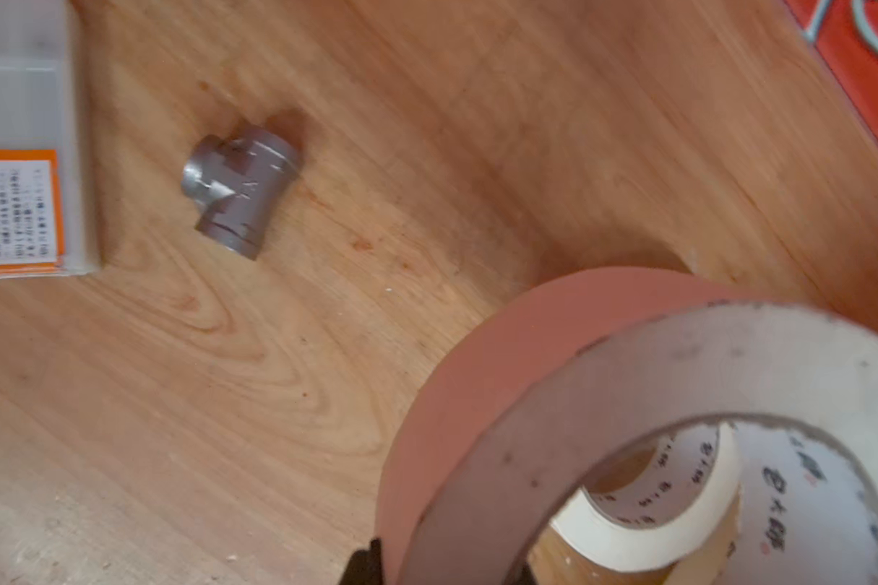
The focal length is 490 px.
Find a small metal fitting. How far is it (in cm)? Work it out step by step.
Pixel: (240, 173)
Edge pixels: (208, 235), (262, 128)
Span in the image = sqrt((262 - 208)^2 + (235 - 128)^2) = 120 px
True span ≈ 4.5 cm
Depth = focal length * true span / span in the image = 490 * 4.5 / 120 = 18.4 cm
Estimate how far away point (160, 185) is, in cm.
20.5
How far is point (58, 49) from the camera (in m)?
0.181
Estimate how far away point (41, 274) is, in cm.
18.4
